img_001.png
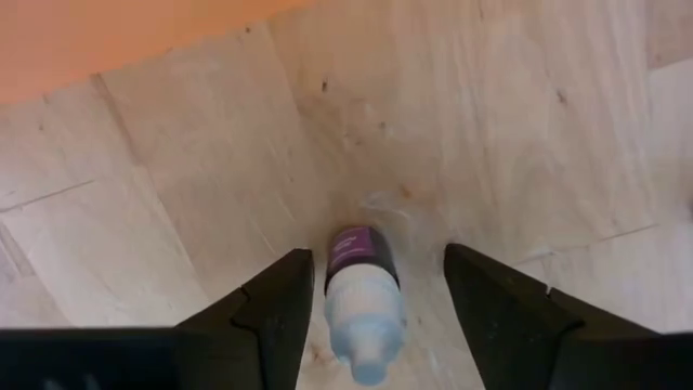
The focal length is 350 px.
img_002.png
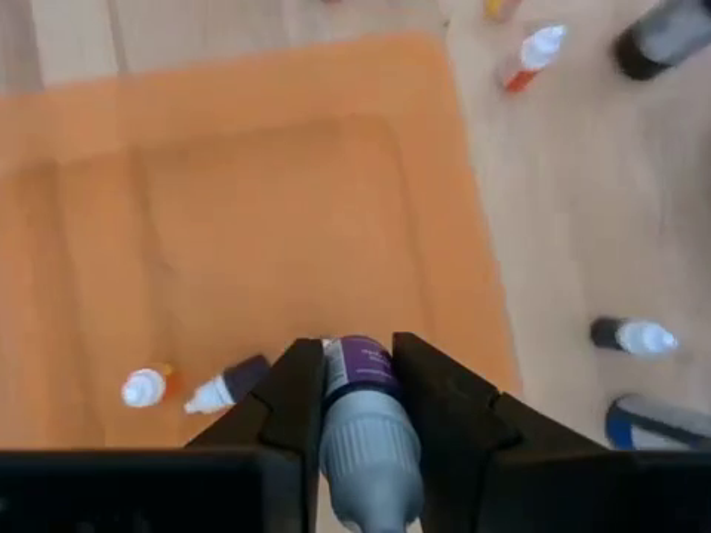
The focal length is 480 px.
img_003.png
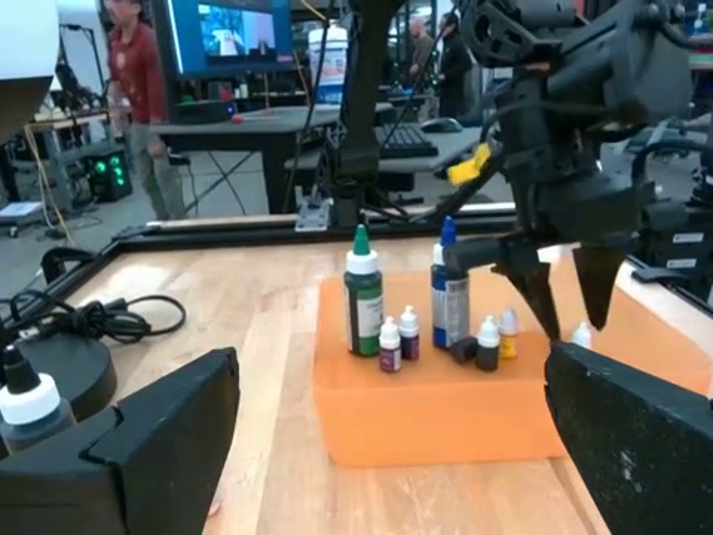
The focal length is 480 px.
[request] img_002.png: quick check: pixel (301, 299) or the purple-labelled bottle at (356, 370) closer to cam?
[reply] The purple-labelled bottle at (356, 370)
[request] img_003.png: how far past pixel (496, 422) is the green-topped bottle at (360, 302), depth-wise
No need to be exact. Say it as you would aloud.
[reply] Twelve centimetres
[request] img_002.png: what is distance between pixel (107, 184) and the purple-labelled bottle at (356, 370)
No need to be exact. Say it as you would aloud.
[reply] Twenty-two centimetres
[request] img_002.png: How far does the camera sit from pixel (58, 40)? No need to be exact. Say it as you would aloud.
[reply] Twenty-five centimetres
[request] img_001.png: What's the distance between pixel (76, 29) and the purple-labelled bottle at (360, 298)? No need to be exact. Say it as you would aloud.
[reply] Nine centimetres
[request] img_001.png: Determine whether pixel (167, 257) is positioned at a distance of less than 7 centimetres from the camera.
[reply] No
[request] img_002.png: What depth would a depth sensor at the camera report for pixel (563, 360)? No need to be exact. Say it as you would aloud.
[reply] Twenty-nine centimetres
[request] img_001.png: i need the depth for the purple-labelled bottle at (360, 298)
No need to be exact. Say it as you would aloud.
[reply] Seven centimetres
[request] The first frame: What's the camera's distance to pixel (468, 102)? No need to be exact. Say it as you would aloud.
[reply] Nine centimetres
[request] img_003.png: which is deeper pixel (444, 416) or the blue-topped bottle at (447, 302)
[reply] The blue-topped bottle at (447, 302)
